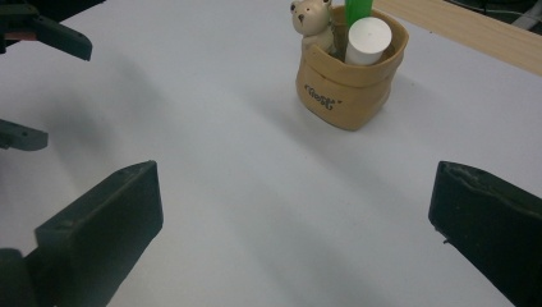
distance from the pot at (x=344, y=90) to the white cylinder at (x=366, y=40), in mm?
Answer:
43 mm
